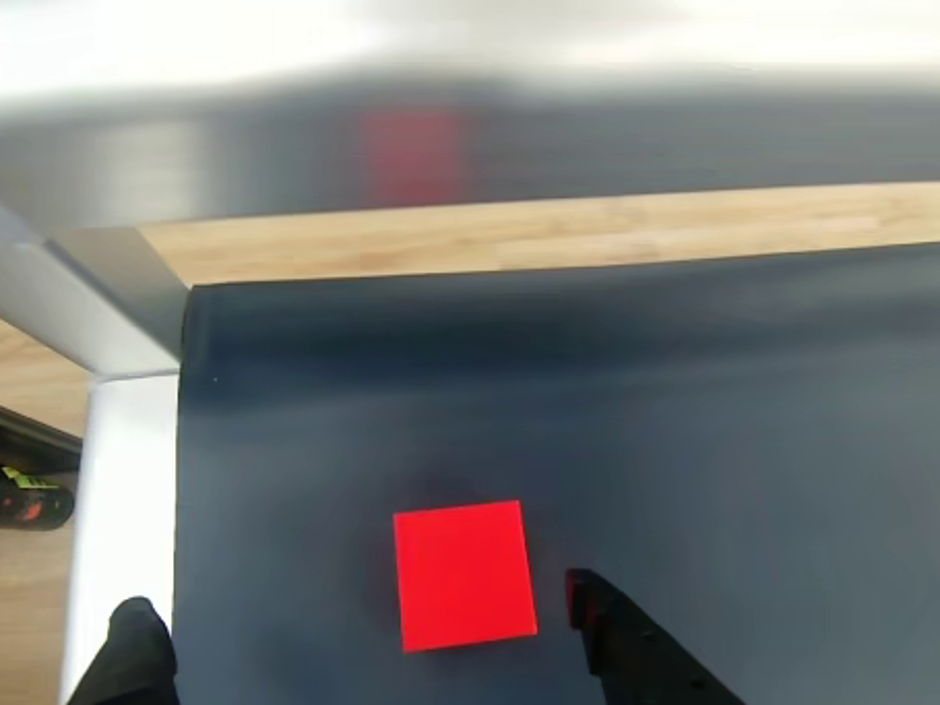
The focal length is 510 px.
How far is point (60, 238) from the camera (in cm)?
10.2
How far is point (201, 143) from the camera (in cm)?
8.3
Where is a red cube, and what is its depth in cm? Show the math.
Position in the image: (465, 577)
Endpoints: (455, 508), (471, 643)
Size in pixels = √((471 - 455)² + (643 - 508)²) = 136 px
True size ≈ 3.0 cm
Distance = focal length × true size / size in pixels = 510 × 3.0 / 136 = 11.2 cm
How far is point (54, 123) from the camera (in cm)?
7.7
